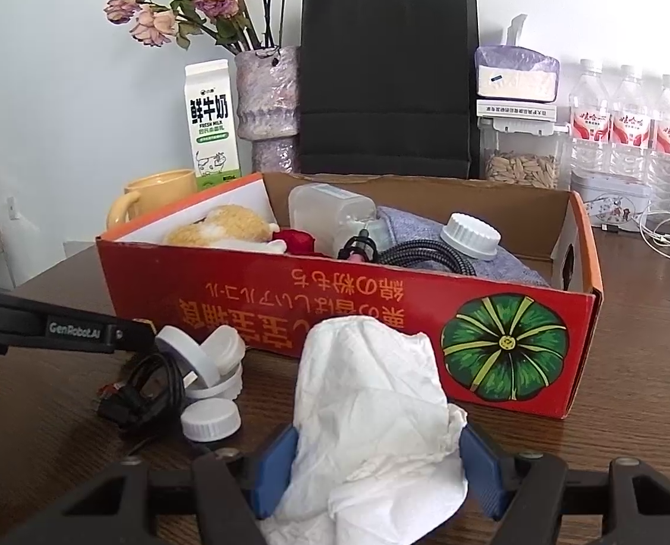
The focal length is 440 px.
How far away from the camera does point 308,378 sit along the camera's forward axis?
0.162 meters

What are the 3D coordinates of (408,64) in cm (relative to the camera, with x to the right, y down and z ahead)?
(9.1, -28.4, 54.6)

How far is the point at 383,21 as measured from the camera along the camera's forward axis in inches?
21.40

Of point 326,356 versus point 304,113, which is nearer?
point 326,356

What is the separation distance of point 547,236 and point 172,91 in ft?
2.682

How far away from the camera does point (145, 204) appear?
48.7 cm

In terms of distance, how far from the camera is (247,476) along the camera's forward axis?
0.288 ft

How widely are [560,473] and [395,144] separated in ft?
1.845

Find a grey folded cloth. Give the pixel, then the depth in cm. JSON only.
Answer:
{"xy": [409, 224], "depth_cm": 30.9}

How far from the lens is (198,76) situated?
0.630 metres

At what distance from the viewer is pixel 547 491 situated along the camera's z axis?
0.069 metres

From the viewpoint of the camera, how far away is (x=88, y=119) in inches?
39.44

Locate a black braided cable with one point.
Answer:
(421, 257)

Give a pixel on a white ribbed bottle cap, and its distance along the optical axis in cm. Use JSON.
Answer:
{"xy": [471, 236], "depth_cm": 27.5}

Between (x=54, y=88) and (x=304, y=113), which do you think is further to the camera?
(x=54, y=88)

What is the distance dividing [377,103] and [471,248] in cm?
38.1

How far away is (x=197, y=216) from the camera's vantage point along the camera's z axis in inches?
15.49

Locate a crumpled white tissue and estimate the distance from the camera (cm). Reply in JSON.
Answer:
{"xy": [379, 435], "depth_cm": 13.0}

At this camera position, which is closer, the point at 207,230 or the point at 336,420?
the point at 336,420

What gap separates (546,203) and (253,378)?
286 millimetres

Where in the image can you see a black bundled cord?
[147,391]

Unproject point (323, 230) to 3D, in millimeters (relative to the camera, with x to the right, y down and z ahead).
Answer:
(-10, -35, 370)
